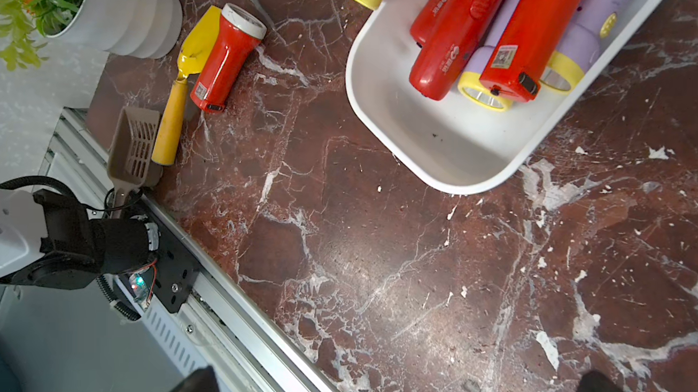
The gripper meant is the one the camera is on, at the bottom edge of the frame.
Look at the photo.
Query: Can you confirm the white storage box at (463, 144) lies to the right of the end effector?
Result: Yes
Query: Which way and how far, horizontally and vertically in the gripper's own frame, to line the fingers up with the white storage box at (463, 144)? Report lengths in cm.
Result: 6.1 cm right, then 3.0 cm down
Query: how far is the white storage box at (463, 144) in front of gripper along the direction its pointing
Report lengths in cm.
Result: Approx. 23.6 cm
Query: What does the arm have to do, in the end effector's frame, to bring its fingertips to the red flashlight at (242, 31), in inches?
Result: 6.6 in left, then 1.8 in up, then 14.1 in forward
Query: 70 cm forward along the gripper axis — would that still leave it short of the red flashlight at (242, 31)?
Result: No
